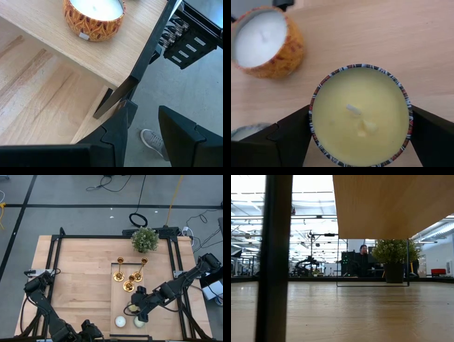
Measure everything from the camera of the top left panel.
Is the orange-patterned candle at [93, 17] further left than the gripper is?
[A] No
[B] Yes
B
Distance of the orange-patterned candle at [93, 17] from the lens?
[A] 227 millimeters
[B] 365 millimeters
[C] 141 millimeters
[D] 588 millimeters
C
